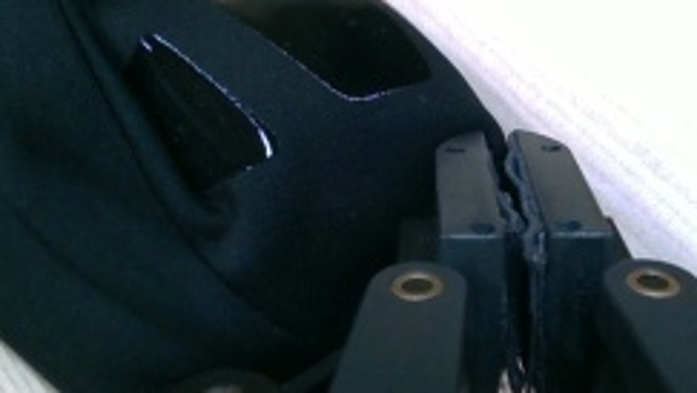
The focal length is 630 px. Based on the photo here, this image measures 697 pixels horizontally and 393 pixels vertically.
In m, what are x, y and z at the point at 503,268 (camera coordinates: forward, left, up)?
(0.077, -0.019, -0.009)

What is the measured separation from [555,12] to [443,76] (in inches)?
2.28

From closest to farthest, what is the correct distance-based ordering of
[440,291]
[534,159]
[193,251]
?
[440,291]
[534,159]
[193,251]

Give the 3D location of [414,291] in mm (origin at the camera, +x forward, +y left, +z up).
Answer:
(72, -8, -11)

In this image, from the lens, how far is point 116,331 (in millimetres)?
121

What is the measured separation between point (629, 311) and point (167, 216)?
0.067 meters

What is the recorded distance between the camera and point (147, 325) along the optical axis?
0.119m

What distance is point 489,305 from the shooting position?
0.251 feet

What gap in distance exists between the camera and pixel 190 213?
98 mm

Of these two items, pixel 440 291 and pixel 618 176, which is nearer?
pixel 440 291

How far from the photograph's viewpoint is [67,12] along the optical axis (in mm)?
87

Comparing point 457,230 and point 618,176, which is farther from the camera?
point 618,176

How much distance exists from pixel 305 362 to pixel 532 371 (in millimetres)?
34

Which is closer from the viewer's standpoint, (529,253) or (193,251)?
(529,253)

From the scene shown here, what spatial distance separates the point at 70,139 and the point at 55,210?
13 mm

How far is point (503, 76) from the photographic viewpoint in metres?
0.151

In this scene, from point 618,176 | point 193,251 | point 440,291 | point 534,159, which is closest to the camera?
point 440,291

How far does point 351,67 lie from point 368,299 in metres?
0.041

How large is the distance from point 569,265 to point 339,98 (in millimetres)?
41

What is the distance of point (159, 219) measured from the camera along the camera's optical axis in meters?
0.104

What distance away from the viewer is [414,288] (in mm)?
73

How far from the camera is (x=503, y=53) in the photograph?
152 mm

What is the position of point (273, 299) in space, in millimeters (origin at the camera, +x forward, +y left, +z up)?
(96, 10, -15)
